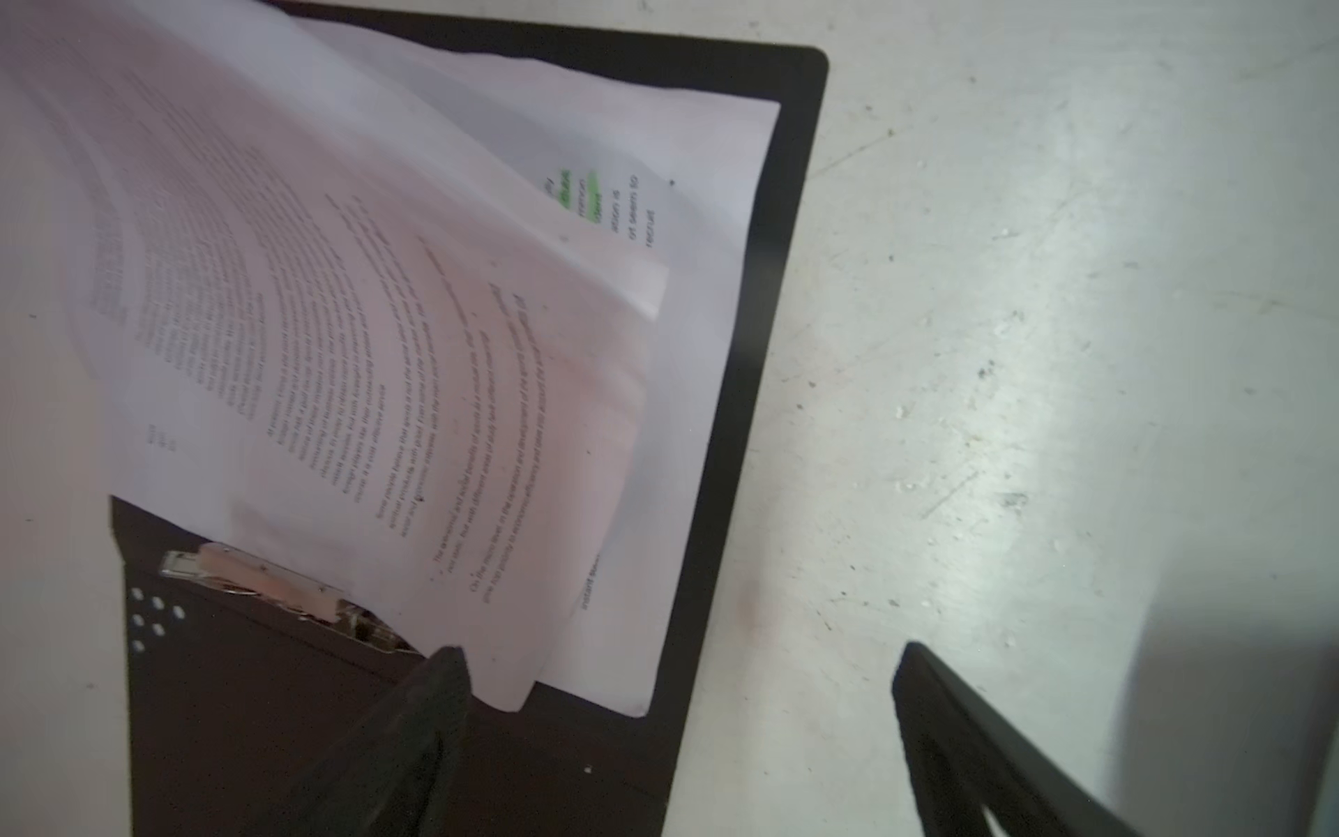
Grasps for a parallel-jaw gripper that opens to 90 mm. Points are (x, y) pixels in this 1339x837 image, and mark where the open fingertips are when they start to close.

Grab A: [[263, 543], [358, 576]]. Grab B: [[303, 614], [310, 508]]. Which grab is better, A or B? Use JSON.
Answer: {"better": "B", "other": "too_narrow"}

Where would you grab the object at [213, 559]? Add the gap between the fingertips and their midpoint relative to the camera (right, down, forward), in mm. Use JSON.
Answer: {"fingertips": [[255, 633], [301, 485]], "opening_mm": 81, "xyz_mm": [-178, 63, 210]}

